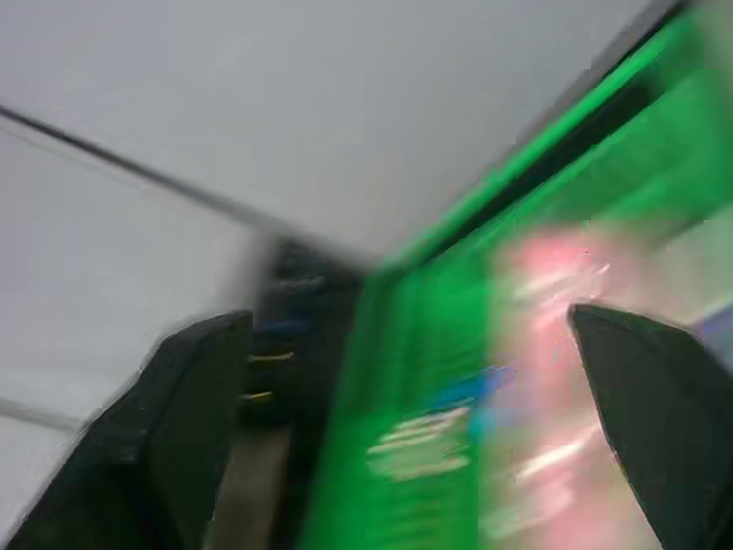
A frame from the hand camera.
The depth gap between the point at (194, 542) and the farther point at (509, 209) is 27.7 cm.
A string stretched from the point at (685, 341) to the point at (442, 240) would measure 31.7 cm.
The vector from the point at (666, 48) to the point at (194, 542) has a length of 29.3 cm.
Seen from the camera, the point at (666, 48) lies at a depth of 23.7 cm.
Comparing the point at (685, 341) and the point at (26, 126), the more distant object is the point at (26, 126).
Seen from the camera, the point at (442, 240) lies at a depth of 38.9 cm.
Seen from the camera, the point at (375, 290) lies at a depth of 40.1 cm.
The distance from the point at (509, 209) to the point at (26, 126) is 85.9 cm.
